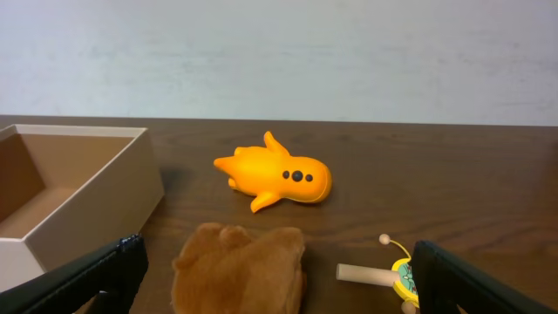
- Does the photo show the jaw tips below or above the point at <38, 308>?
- Above.
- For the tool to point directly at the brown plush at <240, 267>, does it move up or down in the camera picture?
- Down.
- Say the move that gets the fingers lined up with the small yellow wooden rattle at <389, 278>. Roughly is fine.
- Right: 106 millimetres, down: 145 millimetres.
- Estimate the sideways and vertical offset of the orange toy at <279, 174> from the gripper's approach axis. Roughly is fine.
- Right: 2 millimetres, down: 92 millimetres.
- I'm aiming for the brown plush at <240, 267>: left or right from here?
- Left.
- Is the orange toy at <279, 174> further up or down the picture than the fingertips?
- Up.
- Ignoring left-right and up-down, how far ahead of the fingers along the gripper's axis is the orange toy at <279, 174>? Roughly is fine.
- Around 231 millimetres.
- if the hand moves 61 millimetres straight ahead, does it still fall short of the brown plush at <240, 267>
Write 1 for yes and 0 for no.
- 1
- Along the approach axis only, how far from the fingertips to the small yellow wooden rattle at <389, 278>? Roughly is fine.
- Around 123 millimetres.
